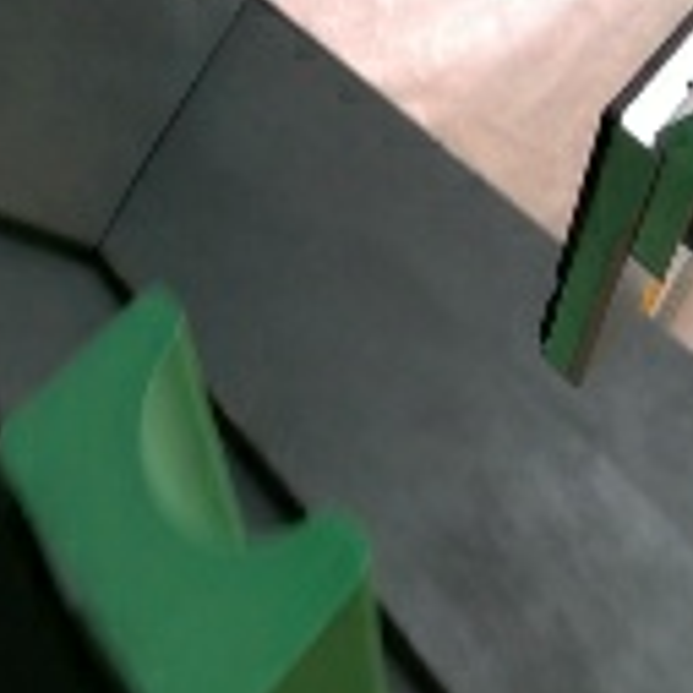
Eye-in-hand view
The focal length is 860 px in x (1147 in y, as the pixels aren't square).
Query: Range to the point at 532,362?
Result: 43.0 cm
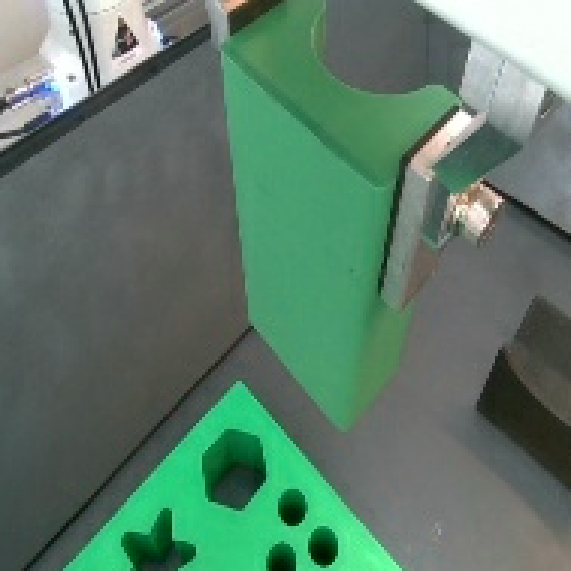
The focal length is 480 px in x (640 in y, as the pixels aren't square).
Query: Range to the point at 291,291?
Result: 16.8 cm
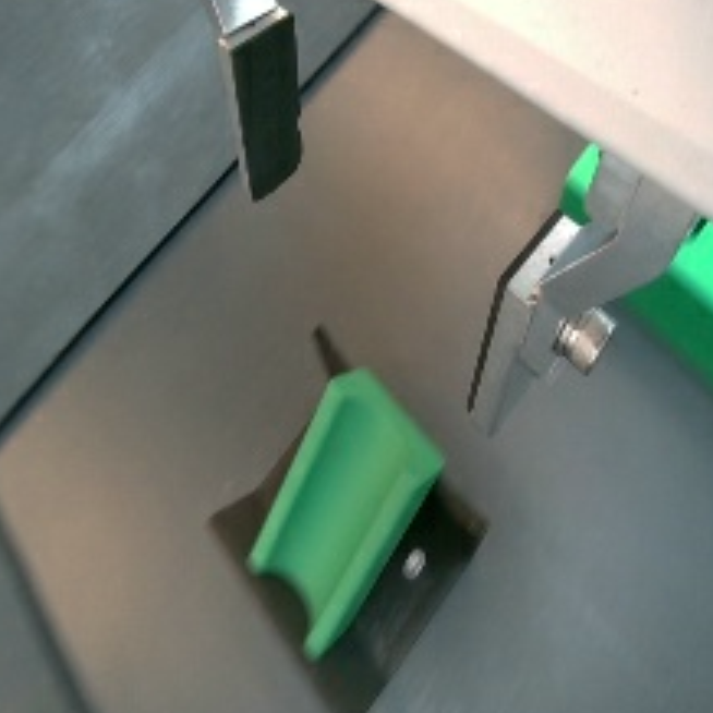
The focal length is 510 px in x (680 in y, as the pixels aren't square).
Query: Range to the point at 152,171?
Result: 38.9 cm
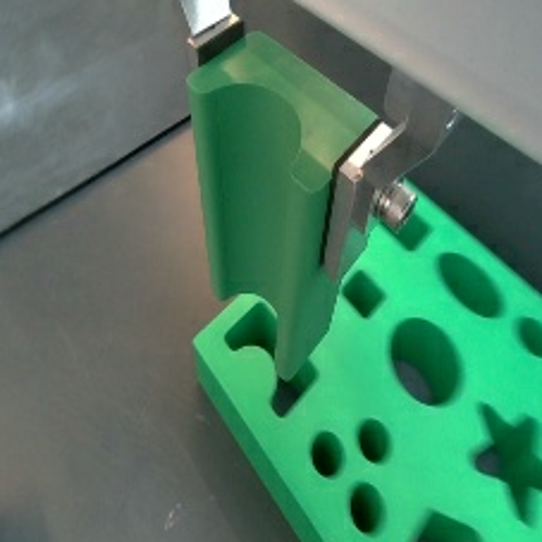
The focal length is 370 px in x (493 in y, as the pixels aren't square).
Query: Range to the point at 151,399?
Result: 29.4 cm
